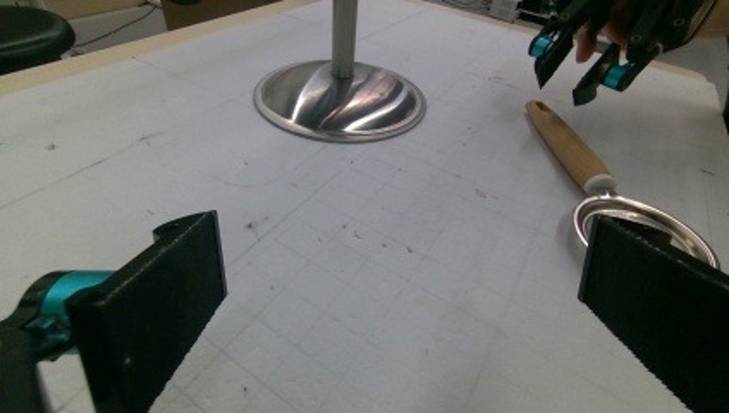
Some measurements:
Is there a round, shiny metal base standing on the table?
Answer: Yes, a round, shiny metal base is on the table.
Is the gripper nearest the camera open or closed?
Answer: It is open.
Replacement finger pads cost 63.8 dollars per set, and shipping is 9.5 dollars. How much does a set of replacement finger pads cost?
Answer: 63.8 dollars
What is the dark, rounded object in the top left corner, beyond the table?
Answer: It looks like the padded seat of a black stool or chair.
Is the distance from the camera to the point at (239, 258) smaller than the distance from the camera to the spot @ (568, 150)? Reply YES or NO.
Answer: YES
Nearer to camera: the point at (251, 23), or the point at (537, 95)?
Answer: The point at (537, 95)
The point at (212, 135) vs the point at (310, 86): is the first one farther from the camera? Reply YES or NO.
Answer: NO
